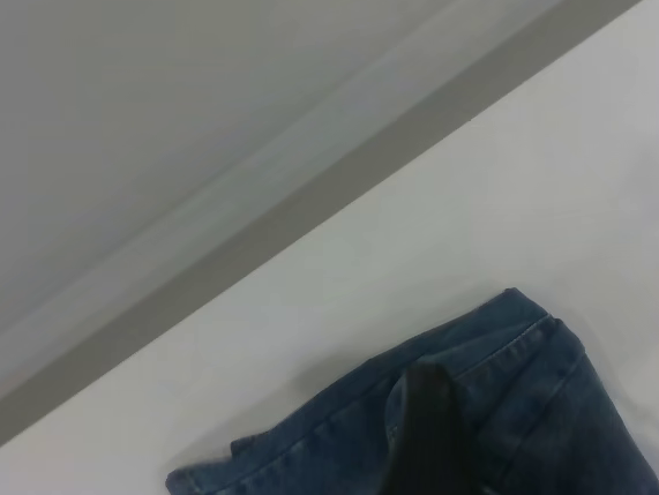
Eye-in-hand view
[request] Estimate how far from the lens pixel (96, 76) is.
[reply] 33.3 cm
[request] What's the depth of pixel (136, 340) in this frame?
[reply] 49.6 cm
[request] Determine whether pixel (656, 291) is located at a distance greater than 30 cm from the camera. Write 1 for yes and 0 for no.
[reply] 1
